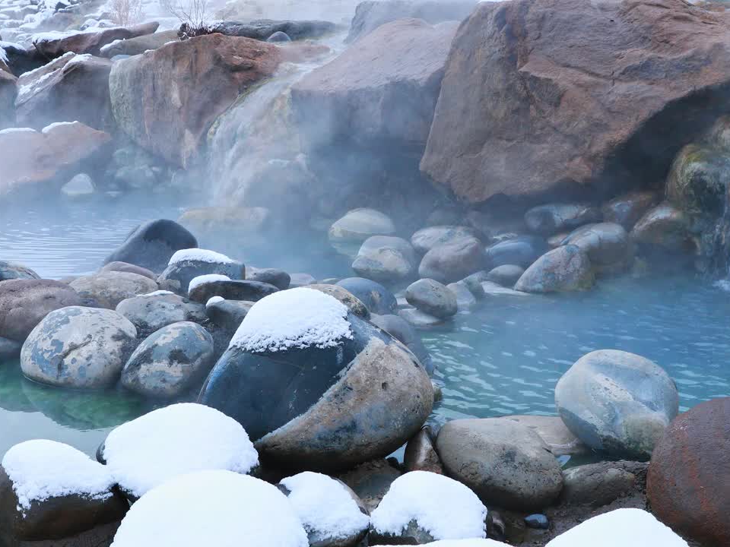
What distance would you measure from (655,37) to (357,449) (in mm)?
5715

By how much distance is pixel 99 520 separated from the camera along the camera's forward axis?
2.90m

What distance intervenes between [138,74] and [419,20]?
520 cm

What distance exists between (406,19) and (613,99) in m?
4.22

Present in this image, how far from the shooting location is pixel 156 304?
16.9 feet

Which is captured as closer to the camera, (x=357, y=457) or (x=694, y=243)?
(x=357, y=457)

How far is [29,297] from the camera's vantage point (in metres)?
5.13

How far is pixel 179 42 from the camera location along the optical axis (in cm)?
1195

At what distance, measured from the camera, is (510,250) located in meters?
7.28

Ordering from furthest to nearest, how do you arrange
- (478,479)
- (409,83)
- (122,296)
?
(409,83), (122,296), (478,479)

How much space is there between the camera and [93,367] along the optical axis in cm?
450

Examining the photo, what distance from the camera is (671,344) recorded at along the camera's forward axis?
17.8 feet

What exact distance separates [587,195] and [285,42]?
8405 mm

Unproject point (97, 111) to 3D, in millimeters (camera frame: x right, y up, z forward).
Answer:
(-5052, 3068, 14299)

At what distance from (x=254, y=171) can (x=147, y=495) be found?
8.18 meters

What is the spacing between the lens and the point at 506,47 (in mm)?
7768

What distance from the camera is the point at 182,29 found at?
15.0 metres

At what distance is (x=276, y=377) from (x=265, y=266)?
4399 millimetres

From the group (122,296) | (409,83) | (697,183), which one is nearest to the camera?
(122,296)

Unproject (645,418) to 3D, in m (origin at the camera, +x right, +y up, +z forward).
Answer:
(1.32, -0.68, 3.67)

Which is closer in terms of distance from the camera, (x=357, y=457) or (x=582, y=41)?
(x=357, y=457)

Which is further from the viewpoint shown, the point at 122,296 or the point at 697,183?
the point at 697,183

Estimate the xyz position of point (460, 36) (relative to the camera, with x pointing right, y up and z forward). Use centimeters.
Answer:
(101, 252, 819)
